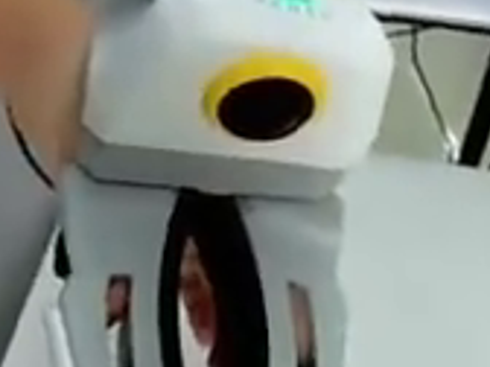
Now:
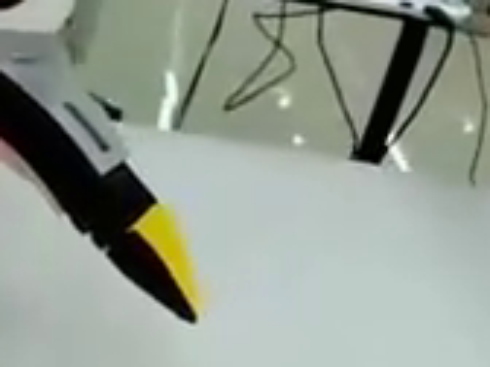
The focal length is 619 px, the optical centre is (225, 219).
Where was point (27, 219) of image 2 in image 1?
hidden
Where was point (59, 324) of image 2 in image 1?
hidden
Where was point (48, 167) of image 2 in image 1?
moved
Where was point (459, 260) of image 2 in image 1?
out of view
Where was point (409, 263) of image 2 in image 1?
out of view
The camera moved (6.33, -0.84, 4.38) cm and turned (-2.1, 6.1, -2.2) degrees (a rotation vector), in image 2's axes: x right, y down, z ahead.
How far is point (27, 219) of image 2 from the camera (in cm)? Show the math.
Same point in image 1: hidden, so can't triangulate
Depth by eye ≈ 37.8 cm
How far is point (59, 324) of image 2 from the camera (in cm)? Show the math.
Same point in image 1: hidden, so can't triangulate
Depth by eye ≈ 31.5 cm
